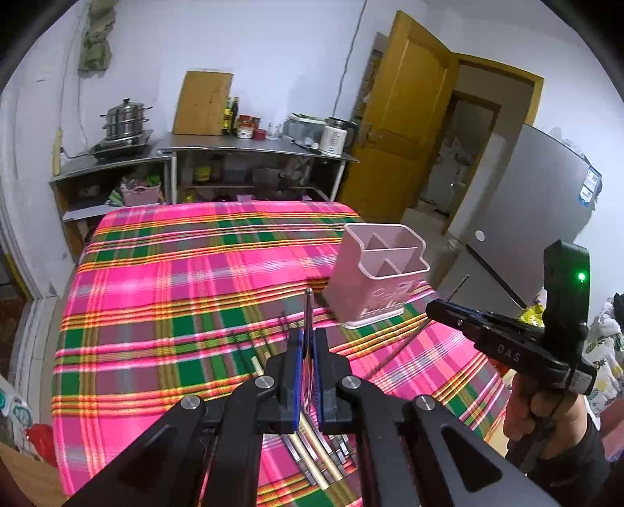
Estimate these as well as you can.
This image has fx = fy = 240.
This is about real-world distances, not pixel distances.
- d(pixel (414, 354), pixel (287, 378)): 0.361 m.
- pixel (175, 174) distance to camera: 1.011 m.
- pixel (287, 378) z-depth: 0.081 m.
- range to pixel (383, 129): 1.413 m.
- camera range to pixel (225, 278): 0.401 m.
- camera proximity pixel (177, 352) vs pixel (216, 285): Pixel (177, 352).
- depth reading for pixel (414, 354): 0.370 m.
